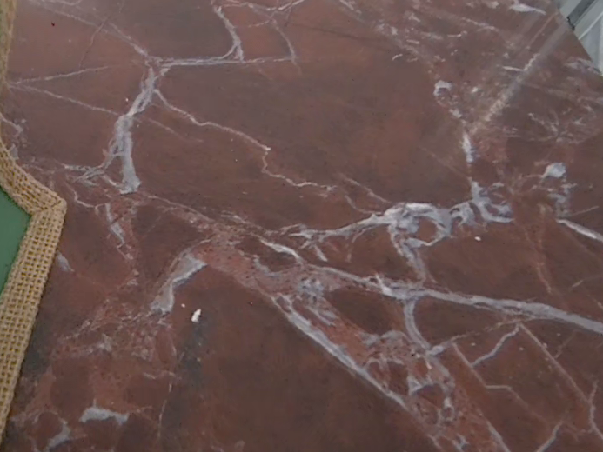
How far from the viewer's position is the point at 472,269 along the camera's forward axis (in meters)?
0.280

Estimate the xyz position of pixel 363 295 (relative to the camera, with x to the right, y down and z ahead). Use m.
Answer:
(0.020, 0.025, 0.247)

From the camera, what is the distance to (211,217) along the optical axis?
238mm

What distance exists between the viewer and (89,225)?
211 millimetres

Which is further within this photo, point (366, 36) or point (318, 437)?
point (366, 36)

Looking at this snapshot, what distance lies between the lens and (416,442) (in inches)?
8.62

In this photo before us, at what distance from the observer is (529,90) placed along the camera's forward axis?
0.382 meters

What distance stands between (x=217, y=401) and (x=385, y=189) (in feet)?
0.432

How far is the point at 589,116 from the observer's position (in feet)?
1.267

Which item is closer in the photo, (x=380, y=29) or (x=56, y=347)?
(x=56, y=347)

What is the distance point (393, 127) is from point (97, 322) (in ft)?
0.602

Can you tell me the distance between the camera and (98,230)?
21.1cm

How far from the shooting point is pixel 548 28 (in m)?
0.435

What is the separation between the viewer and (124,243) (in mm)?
213

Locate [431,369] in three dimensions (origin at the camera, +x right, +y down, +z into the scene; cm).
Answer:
(4.1, 4.8, 23.9)

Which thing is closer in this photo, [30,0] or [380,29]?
[30,0]

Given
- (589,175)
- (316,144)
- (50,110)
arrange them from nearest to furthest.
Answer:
(50,110) → (316,144) → (589,175)

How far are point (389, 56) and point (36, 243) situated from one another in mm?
231

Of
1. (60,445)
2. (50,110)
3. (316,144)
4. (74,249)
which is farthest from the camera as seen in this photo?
(316,144)

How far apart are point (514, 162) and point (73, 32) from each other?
22.2cm

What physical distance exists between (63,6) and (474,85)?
0.733ft

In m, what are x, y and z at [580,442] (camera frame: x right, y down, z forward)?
(0.088, 0.069, 0.248)
